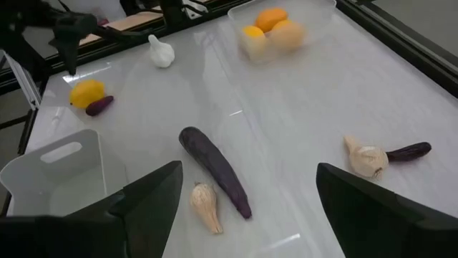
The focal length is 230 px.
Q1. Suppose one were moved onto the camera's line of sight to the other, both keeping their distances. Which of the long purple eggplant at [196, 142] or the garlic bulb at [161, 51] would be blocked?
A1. the garlic bulb

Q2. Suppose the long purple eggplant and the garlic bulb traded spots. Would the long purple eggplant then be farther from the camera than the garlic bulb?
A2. yes

